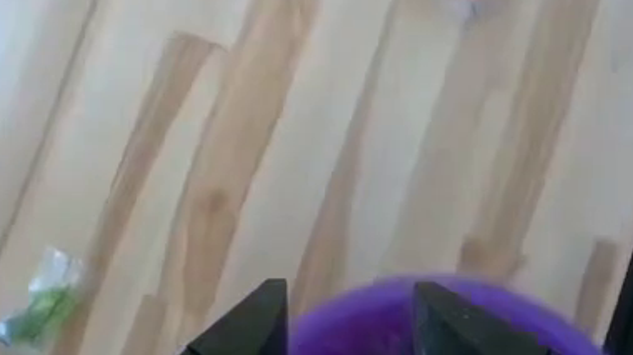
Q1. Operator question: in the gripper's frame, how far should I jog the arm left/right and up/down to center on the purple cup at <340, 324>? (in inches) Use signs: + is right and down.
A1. [0.1, 2.1]

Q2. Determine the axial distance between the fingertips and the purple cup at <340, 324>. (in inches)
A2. 3.0

